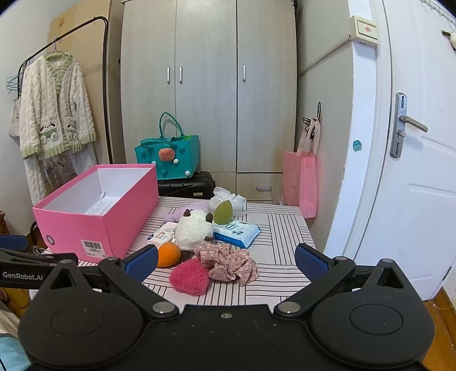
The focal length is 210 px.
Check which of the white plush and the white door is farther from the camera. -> the white door
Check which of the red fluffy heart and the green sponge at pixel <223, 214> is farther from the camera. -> the green sponge
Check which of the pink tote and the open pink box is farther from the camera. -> the pink tote
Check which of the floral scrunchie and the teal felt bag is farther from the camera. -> the teal felt bag
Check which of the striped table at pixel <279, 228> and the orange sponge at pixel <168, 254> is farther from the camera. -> the striped table
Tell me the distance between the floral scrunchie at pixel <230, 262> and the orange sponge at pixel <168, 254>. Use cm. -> 11 centimeters
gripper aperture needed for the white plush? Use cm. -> 7 centimeters
